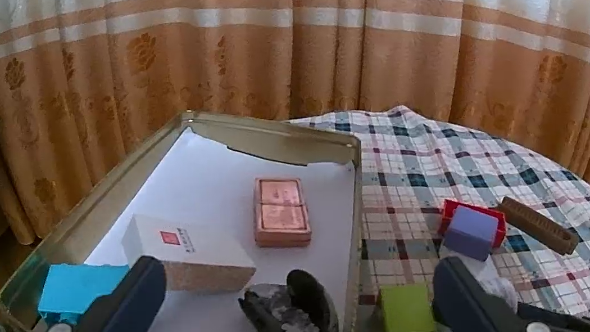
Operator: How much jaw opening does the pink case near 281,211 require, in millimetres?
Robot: Approximately 43 millimetres.
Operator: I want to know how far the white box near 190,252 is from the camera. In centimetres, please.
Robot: Approximately 19.3 centimetres.
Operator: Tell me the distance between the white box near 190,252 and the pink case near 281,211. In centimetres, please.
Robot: Approximately 10.0 centimetres.
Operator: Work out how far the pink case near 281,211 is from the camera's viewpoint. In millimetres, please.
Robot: Approximately 277 millimetres.
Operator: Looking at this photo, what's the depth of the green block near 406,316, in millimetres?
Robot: Approximately 187 millimetres.
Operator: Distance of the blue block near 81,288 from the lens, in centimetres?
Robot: Approximately 16.6 centimetres.
